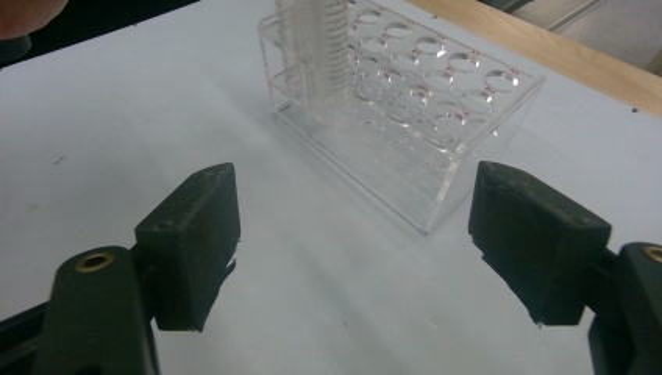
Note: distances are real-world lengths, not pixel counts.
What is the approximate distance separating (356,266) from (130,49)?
0.31 meters

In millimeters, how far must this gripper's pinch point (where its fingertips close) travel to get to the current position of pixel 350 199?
111

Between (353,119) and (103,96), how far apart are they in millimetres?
226

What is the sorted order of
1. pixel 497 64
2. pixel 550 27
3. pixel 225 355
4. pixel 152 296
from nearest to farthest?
pixel 152 296, pixel 225 355, pixel 497 64, pixel 550 27

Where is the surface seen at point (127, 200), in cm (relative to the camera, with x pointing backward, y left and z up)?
(-22.2, 13.4, -0.9)

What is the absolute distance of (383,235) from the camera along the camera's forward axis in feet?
0.68

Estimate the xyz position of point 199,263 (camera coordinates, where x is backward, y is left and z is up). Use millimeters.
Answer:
(-75, 29, -17)

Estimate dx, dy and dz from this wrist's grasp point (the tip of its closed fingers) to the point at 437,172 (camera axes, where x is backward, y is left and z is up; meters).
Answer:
(-0.059, -0.045, 0.014)

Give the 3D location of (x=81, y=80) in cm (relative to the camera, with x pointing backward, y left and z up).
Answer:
(-29.8, 22.0, 9.5)

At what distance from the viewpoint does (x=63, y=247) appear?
202mm

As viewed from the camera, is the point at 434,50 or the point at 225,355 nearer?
the point at 225,355

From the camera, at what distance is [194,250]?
0.07m

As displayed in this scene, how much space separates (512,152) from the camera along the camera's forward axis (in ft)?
0.80

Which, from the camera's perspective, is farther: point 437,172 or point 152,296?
point 437,172

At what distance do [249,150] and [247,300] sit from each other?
0.362 ft

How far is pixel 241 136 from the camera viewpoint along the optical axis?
257mm

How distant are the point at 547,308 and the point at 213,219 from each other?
0.265 ft

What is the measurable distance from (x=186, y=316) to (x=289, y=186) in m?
0.16

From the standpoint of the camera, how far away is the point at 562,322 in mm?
77

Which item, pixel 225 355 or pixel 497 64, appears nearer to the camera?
pixel 225 355

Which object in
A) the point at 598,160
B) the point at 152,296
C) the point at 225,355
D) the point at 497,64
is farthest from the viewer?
the point at 598,160

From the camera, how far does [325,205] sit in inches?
8.66

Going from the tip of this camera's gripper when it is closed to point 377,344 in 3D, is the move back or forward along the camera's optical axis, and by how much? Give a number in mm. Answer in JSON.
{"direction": "forward", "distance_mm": 58}

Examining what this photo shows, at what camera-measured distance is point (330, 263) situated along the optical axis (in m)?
0.20

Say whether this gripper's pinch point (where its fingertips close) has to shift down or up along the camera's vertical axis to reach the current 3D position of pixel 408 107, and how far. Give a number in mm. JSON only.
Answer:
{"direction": "up", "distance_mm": 47}

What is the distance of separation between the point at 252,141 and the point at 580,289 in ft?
0.72

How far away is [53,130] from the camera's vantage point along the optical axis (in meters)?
0.26
